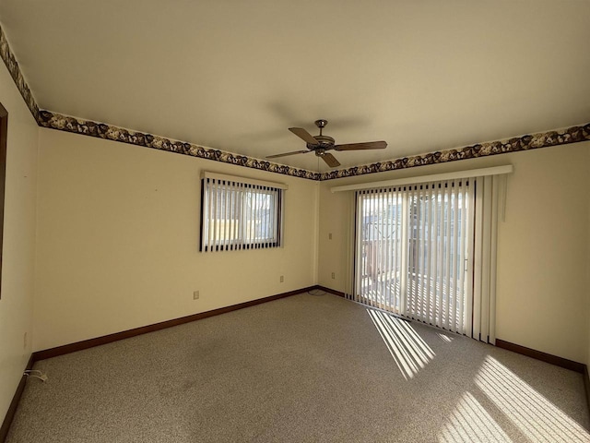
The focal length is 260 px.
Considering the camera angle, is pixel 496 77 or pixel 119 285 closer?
pixel 496 77

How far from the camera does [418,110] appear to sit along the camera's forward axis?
7.40 ft

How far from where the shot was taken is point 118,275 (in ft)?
9.41

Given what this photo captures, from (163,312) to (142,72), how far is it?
264cm

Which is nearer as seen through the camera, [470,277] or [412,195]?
[470,277]

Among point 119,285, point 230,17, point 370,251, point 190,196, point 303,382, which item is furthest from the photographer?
point 370,251

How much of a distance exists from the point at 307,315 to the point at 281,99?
2876 millimetres

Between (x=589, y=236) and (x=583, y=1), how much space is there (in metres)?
2.25

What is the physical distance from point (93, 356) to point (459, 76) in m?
3.91

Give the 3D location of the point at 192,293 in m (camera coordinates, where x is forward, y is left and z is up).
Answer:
(3.45, 1.37, -0.95)

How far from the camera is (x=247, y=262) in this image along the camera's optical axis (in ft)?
13.2

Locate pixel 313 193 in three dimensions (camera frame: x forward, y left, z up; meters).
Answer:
(5.00, -0.37, 0.54)

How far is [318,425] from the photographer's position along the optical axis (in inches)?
67.9

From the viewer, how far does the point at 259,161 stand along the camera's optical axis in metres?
4.12

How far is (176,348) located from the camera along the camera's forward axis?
2.72 meters

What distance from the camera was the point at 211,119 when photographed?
2572 mm

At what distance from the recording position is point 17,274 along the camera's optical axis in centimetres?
188

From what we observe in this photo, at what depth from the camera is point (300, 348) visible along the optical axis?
277 centimetres

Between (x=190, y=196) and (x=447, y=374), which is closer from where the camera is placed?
(x=447, y=374)

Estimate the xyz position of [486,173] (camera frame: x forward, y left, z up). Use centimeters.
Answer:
(292, -216, 55)

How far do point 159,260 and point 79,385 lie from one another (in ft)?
4.48

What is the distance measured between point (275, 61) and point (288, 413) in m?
2.37

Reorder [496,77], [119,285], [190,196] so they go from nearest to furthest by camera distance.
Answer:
[496,77]
[119,285]
[190,196]
